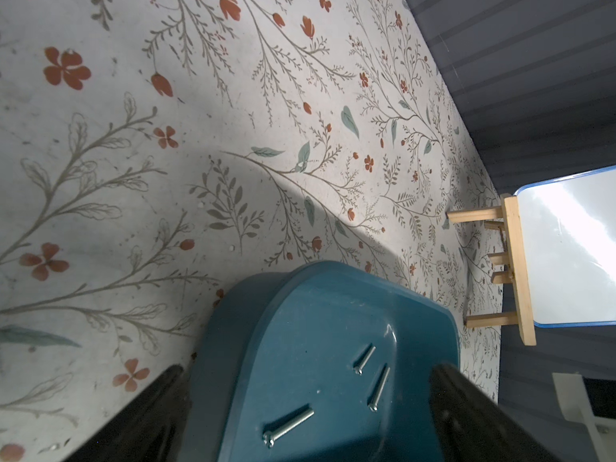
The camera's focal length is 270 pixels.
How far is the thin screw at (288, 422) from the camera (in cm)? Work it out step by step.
Actual size: about 3.7 cm
Opposite edges: (264, 442), (307, 408)
Apparent size = sqrt((307 - 264)^2 + (442 - 408)^2) = 55 px
Distance = focal length * actual size / apparent size = 270 * 3.7 / 55 = 18.2 cm
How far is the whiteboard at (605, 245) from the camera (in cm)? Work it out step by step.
Actual size: about 20.3 cm
Opposite edges: (603, 168), (609, 323)
Apparent size = sqrt((609 - 603)^2 + (323 - 168)^2) = 155 px
Distance = focal length * actual size / apparent size = 270 * 20.3 / 155 = 35.4 cm
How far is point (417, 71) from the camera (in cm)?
36.5
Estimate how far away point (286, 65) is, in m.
0.203
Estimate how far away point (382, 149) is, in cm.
29.4
